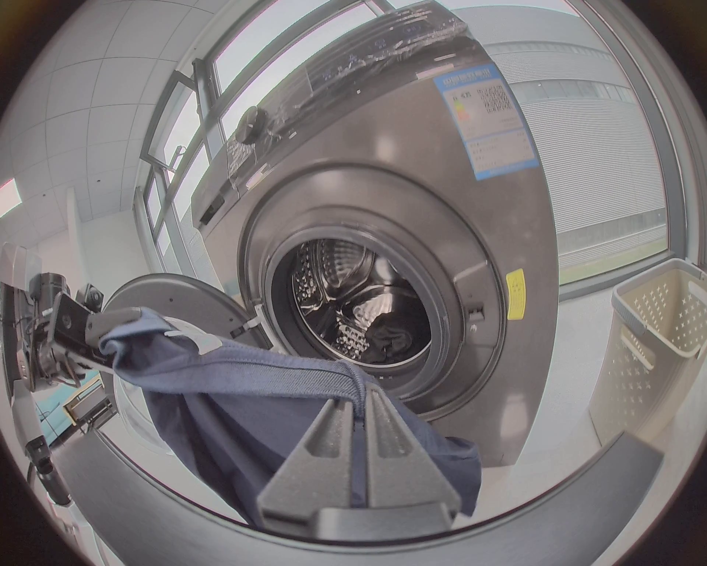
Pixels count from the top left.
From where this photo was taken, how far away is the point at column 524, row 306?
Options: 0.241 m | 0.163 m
0.163 m
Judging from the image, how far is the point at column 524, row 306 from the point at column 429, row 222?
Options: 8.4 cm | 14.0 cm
14.0 cm
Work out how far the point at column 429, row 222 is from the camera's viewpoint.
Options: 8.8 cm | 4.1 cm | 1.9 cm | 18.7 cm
18.7 cm
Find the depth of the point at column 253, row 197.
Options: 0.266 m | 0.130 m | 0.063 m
0.266 m
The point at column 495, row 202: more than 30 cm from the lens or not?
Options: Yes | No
No
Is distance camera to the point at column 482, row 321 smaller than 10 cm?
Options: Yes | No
No
